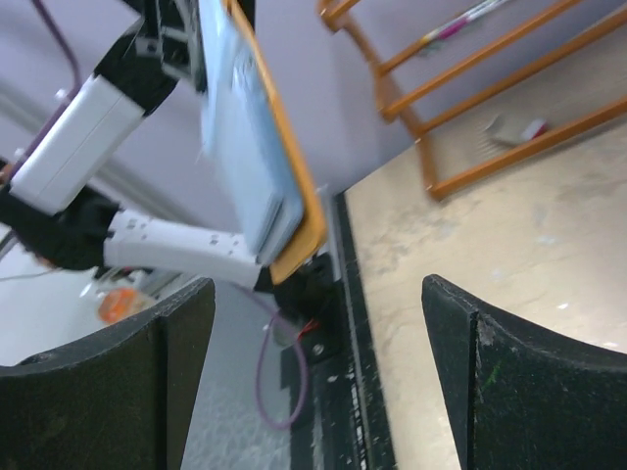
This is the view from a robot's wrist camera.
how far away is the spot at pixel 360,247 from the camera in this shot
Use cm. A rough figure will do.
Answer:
Its depth is about 66 centimetres.
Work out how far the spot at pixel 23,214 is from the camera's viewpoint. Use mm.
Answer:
Maybe 414 millimetres.
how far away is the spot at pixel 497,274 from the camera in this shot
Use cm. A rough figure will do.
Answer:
It's 46 centimetres away.
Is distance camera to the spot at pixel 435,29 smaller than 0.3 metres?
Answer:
no
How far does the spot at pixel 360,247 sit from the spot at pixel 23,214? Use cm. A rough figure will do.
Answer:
I'd say 46 centimetres.
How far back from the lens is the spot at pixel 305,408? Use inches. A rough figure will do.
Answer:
I'd say 21 inches.
